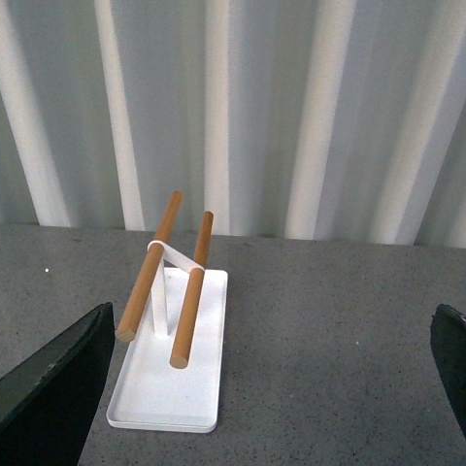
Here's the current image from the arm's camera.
Give the along-axis distance from the fingertip plane to the white tray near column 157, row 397. (Unit: m) A rough figure will do. Leave out the unit.
0.19
Does the robot need to move its hand up or down, as its camera sees things, to point at the white tray?
down
From the wrist camera, does the white tray show up left or right of the gripper?
left
